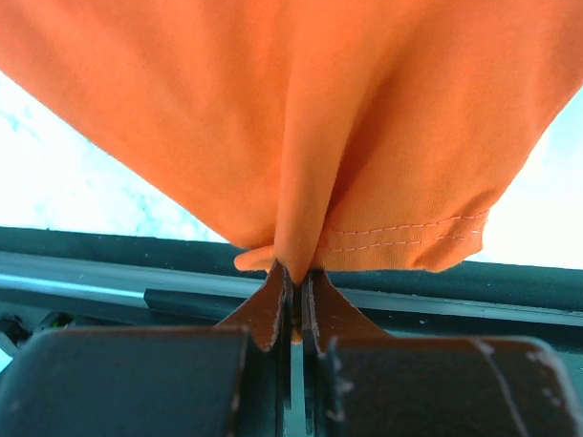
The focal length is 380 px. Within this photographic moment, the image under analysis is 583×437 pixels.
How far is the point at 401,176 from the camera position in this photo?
110mm

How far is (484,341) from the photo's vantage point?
0.108 ft

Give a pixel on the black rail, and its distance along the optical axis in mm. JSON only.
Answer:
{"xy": [527, 287], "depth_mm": 142}

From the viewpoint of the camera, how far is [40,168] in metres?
0.164

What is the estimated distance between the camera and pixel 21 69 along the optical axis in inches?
4.85

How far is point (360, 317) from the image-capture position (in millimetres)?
86

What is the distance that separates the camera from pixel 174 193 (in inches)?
5.50

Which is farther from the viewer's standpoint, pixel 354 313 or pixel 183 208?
pixel 183 208

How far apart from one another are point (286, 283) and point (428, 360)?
0.266 ft

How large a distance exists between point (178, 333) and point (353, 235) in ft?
0.314

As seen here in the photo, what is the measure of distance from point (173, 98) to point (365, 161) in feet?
0.208

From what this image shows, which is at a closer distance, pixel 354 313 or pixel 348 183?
pixel 354 313

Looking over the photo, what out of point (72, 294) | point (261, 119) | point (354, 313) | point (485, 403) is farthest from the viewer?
point (72, 294)

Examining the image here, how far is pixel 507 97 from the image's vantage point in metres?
0.092

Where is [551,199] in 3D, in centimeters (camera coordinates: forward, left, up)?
(10.6, -7.6, 0.5)

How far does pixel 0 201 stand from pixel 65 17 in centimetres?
11.8

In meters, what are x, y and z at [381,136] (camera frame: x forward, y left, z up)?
(0.108, -0.026, 0.024)

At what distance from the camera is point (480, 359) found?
0.105 feet
